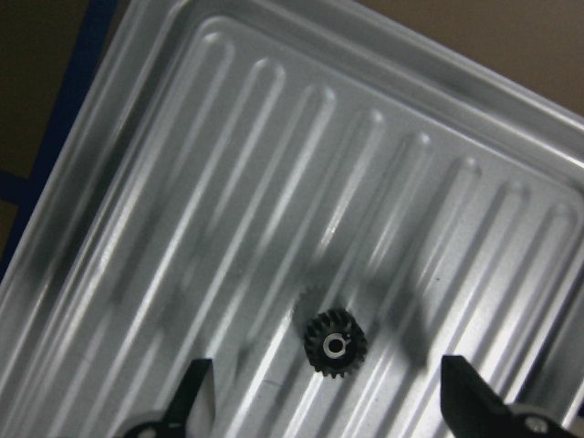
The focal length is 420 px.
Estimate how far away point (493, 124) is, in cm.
15.4
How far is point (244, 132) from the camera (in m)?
0.154
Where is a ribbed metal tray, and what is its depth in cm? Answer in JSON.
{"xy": [272, 163], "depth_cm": 15.4}
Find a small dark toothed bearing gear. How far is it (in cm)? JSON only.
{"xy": [335, 342], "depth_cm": 14.8}
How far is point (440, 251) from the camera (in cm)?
15.5
